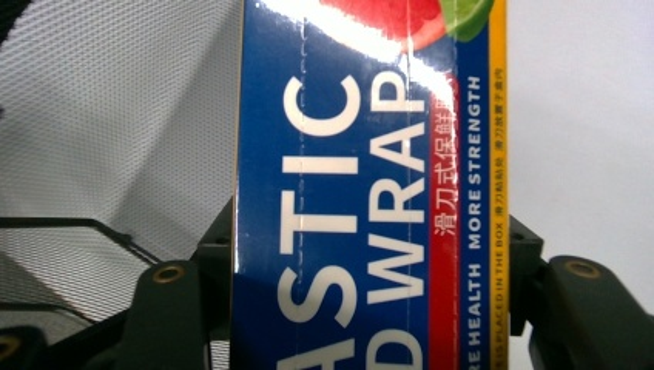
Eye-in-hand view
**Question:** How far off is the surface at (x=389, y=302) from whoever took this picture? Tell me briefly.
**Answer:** That's 6.6 cm.

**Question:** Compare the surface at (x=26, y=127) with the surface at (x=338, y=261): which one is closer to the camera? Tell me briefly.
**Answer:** Looks like the surface at (x=338, y=261).

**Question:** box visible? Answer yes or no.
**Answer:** yes

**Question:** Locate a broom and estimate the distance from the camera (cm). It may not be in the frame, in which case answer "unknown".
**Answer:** unknown

